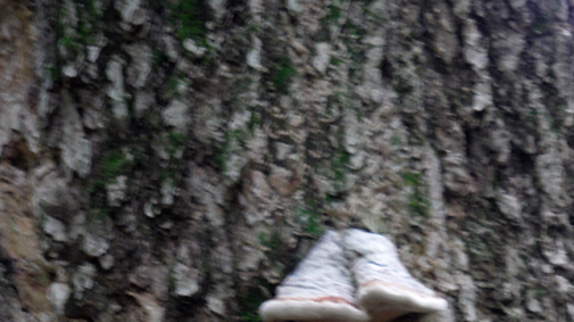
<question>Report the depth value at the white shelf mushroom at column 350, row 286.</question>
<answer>about 77.7 centimetres</answer>
